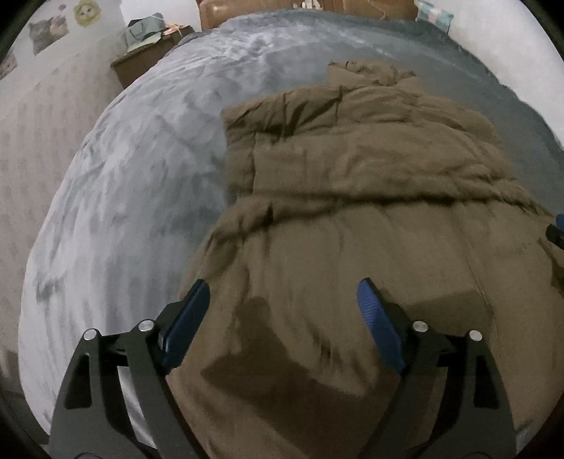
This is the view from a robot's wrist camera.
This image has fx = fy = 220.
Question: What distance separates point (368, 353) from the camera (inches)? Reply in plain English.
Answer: The range from the camera to point (368, 353) is 4.7 inches.

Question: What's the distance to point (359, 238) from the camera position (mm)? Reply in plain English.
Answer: Point (359, 238) appears at a camera distance of 169 millimetres.

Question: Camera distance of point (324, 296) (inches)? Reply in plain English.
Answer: The z-distance from the camera to point (324, 296) is 5.8 inches.

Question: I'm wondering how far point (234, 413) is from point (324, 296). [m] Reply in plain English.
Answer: The distance from point (324, 296) to point (234, 413) is 0.107 metres.

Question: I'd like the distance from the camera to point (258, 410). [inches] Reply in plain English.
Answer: The camera is separated from point (258, 410) by 4.2 inches.

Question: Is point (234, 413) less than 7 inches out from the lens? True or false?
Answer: True

